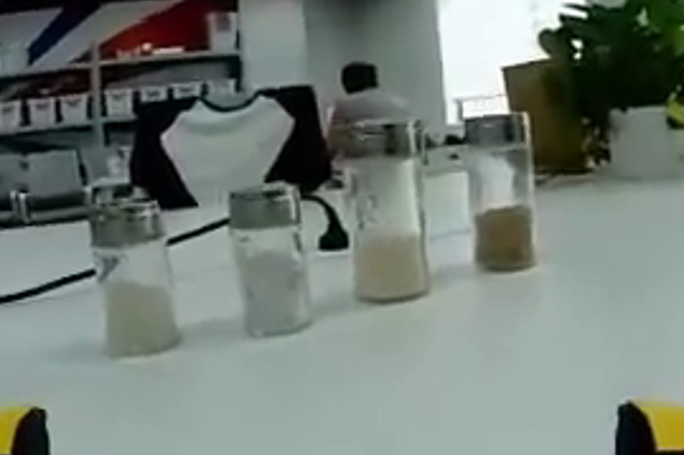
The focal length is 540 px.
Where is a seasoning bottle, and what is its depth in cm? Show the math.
Position in the image: (265, 232)
Endpoints: (237, 263), (302, 255)
Span in pixels = √((302 - 237)² + (263 - 255)²) = 65 px
Physical span ≈ 3.9 cm
Distance = focal length · physical span / span in pixels = 540 · 3.9 / 65 = 32.4 cm
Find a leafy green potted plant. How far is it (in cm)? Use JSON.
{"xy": [639, 62], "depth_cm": 79.0}
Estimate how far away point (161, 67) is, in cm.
480.7
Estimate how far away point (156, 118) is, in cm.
121.5
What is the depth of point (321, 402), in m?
0.22
